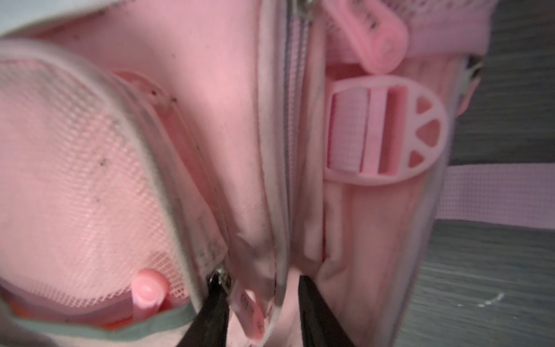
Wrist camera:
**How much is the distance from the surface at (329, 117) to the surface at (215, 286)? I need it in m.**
~0.074 m

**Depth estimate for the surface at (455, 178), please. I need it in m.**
~0.094 m

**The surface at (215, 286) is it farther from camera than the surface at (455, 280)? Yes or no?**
No

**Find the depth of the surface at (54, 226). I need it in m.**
~0.068 m

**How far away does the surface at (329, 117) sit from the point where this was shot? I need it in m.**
~0.070 m

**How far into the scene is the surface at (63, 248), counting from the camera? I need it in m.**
~0.072 m

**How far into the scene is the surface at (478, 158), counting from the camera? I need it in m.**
~0.091 m

